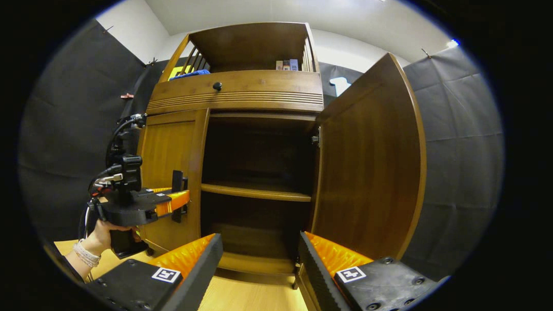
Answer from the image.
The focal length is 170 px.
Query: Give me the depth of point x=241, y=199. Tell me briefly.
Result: The distance from the camera to point x=241, y=199 is 76.7cm.
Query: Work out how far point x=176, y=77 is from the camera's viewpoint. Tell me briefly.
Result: Looking through the camera, point x=176, y=77 is about 49.5cm away.
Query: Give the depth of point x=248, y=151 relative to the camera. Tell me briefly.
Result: The depth of point x=248, y=151 is 78.9cm.
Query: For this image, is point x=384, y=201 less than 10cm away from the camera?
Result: No.
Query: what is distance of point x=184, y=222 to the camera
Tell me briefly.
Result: The range from the camera to point x=184, y=222 is 35.8cm.
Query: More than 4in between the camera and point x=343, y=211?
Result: Yes.
